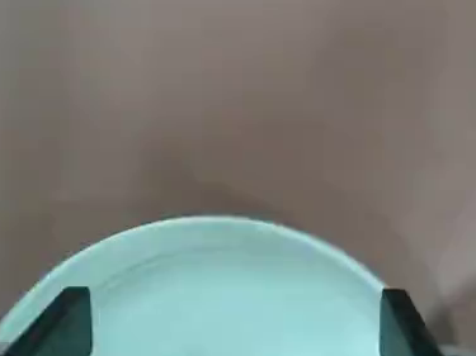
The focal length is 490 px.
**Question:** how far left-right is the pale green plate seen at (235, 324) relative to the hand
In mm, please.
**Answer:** 6 millimetres left.

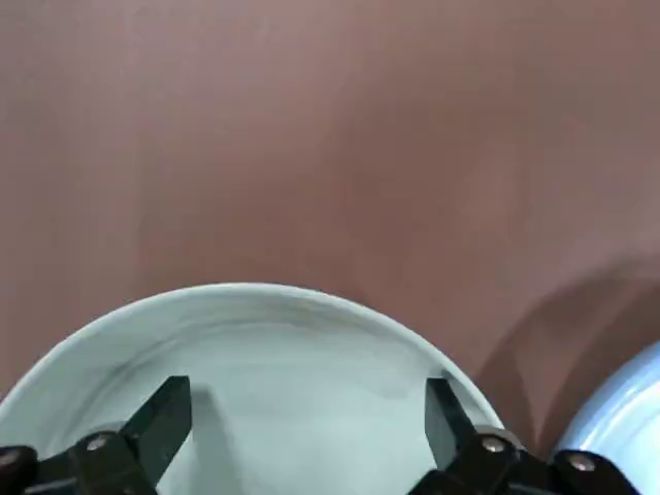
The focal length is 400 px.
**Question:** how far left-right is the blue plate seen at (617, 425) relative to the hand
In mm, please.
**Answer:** 115 millimetres right.

